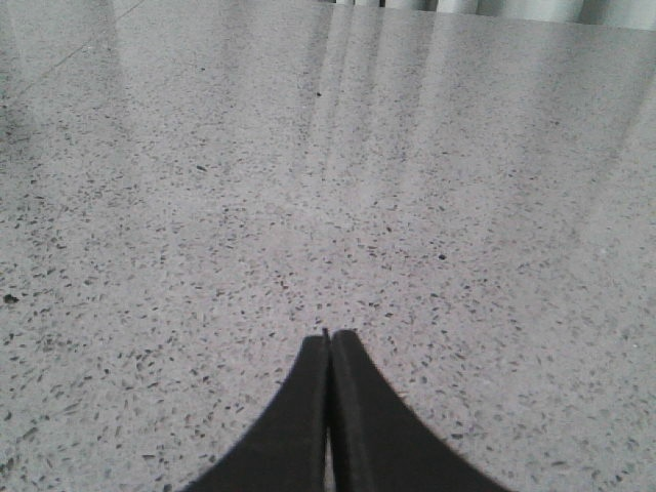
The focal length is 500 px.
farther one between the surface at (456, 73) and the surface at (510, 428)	The surface at (456, 73).
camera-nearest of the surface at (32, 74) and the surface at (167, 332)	The surface at (167, 332).
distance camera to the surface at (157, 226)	21.8 cm.
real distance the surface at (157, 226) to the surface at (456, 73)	28.7 cm.
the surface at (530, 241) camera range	23.1 cm.
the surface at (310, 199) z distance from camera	24.5 cm.
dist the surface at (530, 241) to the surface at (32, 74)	33.1 cm.
